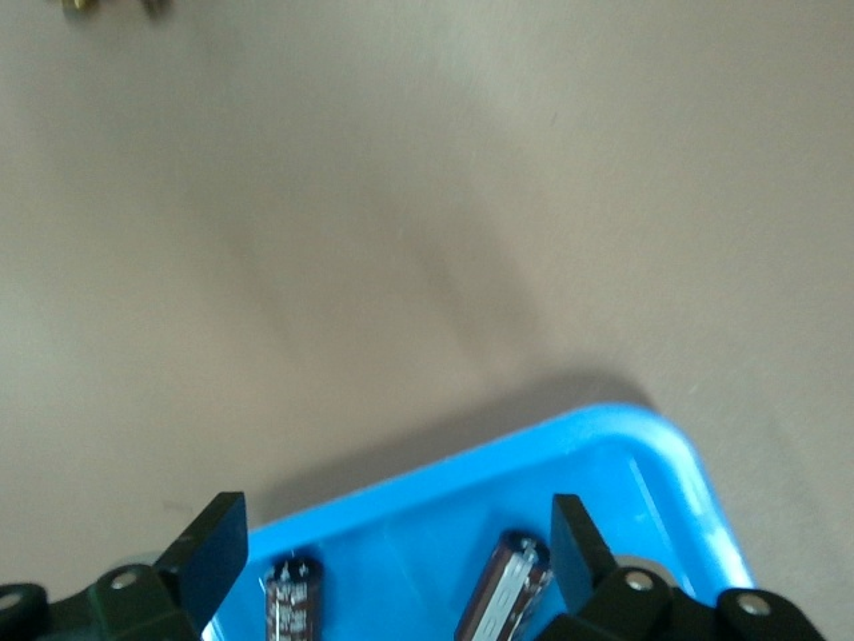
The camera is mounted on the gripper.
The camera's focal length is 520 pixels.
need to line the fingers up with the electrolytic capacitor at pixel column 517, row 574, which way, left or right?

Right, that's it.

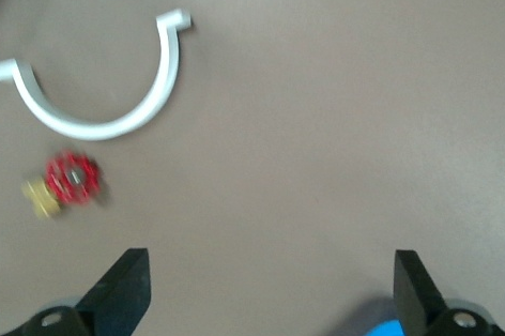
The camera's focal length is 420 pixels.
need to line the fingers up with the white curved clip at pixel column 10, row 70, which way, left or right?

Left, that's it.

